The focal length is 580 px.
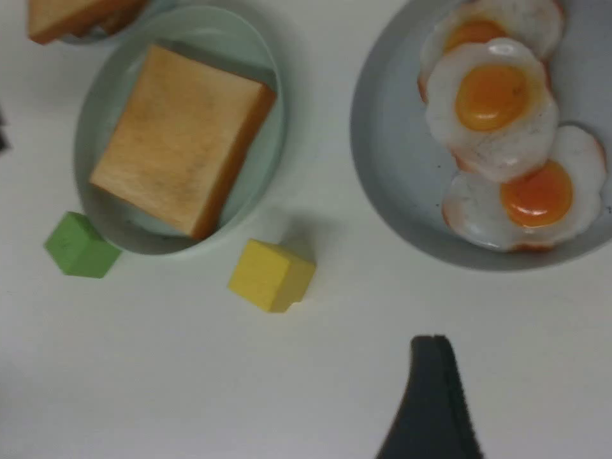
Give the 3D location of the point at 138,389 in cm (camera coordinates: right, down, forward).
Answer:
(-12.4, 11.8, 43.5)

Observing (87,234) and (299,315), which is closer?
(299,315)

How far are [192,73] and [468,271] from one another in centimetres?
25.1

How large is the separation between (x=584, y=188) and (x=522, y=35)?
0.325 ft

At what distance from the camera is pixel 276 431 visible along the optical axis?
1.231ft

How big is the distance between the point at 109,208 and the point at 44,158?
0.111 metres

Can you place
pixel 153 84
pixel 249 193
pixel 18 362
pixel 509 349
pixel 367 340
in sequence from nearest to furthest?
pixel 509 349 → pixel 367 340 → pixel 249 193 → pixel 153 84 → pixel 18 362

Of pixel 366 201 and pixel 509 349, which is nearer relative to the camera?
pixel 509 349

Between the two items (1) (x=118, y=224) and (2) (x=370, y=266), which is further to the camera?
(1) (x=118, y=224)

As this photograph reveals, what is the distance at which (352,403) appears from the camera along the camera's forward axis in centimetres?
35.3

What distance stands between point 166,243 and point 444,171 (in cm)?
21.4

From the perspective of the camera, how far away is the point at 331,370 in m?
0.364

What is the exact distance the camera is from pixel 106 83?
48.6 cm

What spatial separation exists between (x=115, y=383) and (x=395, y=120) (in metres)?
0.285

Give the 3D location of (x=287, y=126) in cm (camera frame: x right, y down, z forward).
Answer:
(-1.3, -7.3, 41.4)

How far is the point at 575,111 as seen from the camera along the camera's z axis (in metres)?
0.318

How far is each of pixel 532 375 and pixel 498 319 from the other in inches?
1.35

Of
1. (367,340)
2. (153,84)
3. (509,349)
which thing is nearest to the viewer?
(509,349)

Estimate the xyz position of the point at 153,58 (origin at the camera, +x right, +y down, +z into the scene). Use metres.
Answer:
(-0.118, -0.132, 0.461)

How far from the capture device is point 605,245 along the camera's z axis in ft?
0.928

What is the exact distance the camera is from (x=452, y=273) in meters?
0.338

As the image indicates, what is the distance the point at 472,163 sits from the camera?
0.321 meters

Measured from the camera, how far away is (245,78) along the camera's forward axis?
0.414 meters
